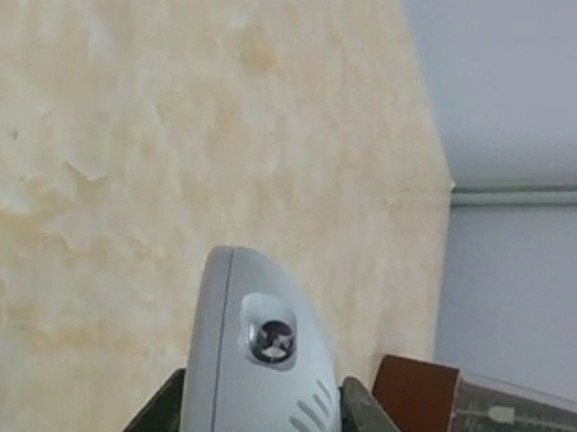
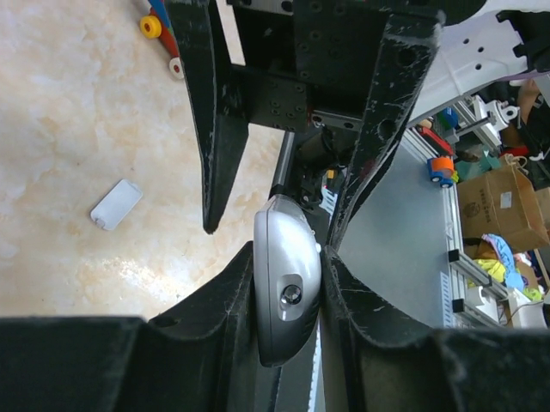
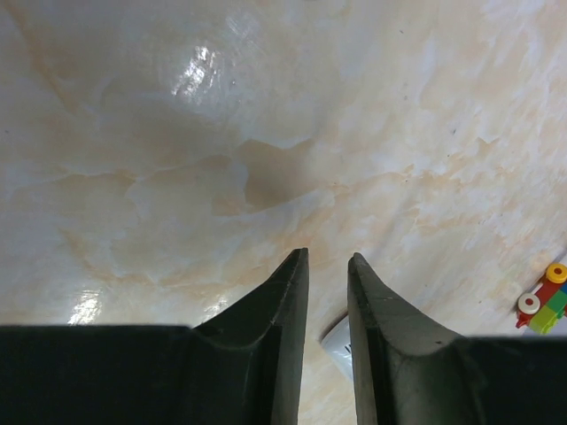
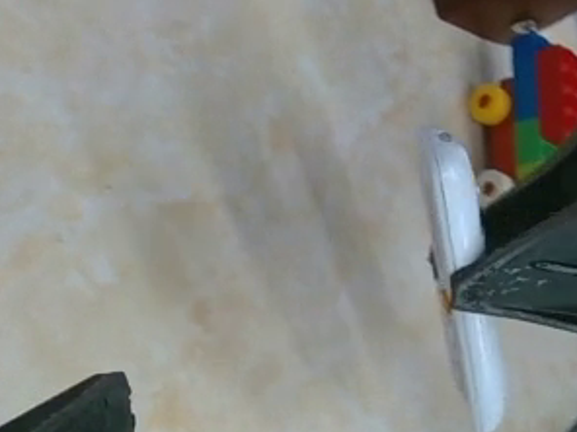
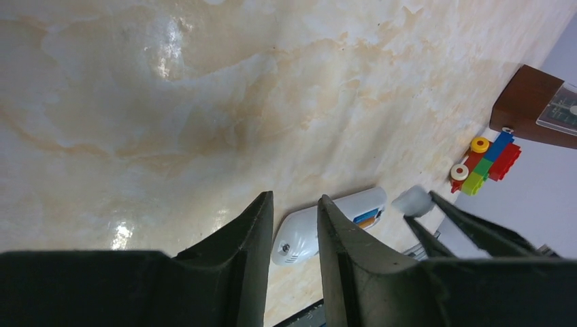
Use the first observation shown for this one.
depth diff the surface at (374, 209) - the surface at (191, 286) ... 11.7 inches.
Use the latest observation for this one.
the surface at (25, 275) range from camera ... 1.3 inches.
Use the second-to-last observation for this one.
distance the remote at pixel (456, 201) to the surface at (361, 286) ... 6.6 inches.
